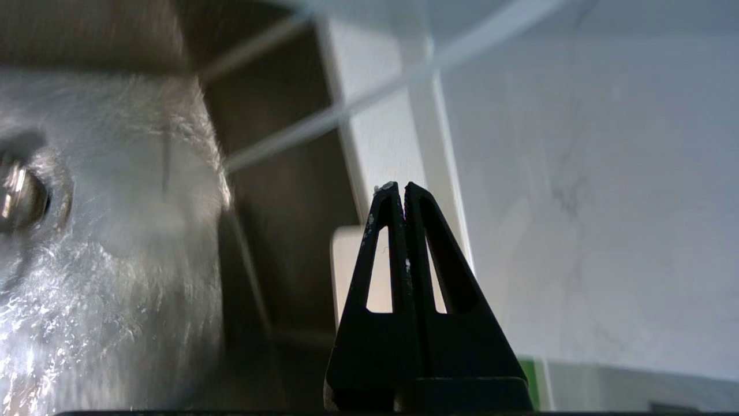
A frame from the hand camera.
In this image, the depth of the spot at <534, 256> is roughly 51.6 cm.
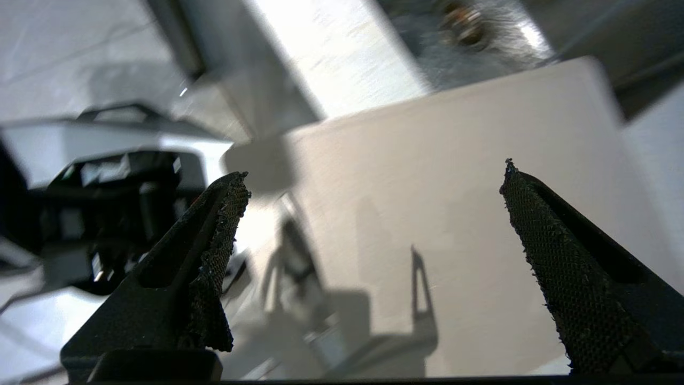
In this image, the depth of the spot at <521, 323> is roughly 28.2 cm.
